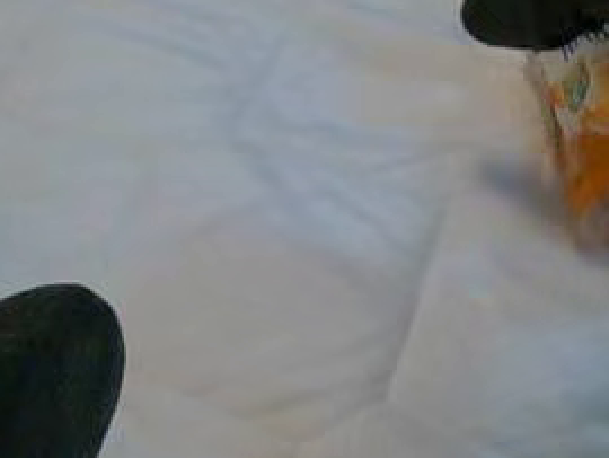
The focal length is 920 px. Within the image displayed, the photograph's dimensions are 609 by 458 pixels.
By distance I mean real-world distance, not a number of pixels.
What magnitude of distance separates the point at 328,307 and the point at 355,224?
36mm

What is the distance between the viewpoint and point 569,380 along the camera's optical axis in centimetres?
30.9

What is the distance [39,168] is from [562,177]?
0.199 meters

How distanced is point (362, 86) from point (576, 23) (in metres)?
0.107

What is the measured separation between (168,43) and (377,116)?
10.0cm

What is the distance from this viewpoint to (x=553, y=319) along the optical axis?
315 millimetres

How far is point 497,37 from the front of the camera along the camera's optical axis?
1.034 ft

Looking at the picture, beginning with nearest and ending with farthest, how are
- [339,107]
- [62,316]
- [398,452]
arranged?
[62,316], [398,452], [339,107]

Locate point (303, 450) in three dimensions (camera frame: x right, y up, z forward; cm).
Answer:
(0.0, -7.2, 29.4)

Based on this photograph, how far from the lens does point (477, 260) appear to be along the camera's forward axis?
32.5cm

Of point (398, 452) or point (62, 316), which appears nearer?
point (62, 316)

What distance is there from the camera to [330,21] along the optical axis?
399mm

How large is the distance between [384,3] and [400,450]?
0.656 feet

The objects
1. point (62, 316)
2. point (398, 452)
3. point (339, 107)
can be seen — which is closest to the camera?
point (62, 316)

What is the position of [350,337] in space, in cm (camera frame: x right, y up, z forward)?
(1.6, -3.7, 31.2)

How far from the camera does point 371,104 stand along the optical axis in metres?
0.368

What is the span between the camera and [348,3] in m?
0.405

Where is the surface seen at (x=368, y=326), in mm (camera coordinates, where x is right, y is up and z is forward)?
(22, -34, 314)

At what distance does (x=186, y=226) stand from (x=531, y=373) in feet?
0.439

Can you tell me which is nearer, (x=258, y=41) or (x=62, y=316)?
(x=62, y=316)

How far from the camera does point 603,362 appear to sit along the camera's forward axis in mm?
311

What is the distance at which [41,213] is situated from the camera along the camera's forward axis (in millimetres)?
351
